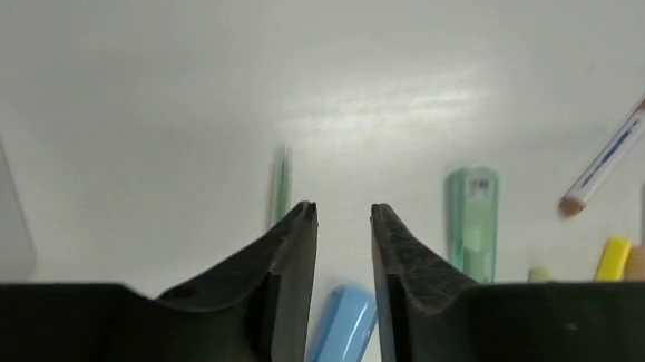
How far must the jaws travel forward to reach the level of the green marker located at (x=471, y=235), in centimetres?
4.3 centimetres from the fingertips.
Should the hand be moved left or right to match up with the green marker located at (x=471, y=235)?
Going by the photo, right.
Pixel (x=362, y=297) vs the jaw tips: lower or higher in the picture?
In the picture, pixel (x=362, y=297) appears lower than the jaw tips.
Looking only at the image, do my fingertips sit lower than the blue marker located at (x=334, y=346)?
No.
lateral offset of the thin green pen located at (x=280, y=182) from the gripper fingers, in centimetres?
Roughly 3.8 centimetres to the left.
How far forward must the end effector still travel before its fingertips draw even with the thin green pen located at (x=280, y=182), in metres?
The thin green pen located at (x=280, y=182) is 0.062 metres ahead.
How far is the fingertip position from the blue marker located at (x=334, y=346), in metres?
0.107 metres away.
